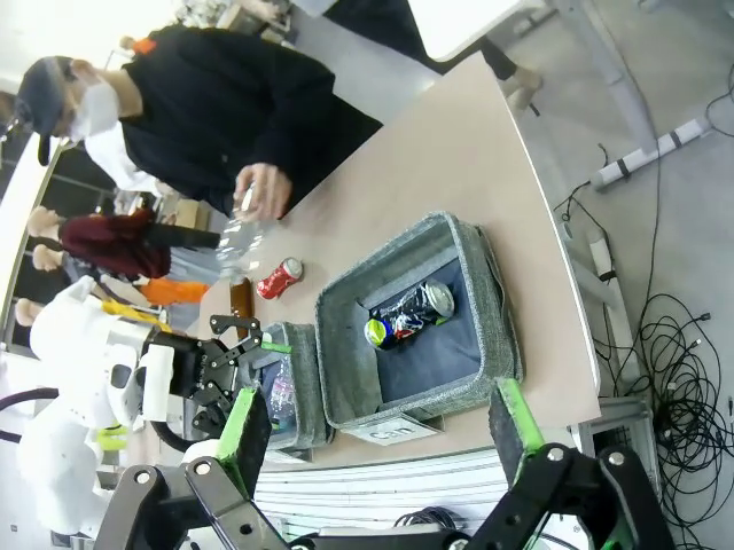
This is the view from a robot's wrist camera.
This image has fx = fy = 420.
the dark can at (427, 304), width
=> 48 mm
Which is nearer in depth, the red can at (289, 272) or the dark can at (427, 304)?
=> the dark can
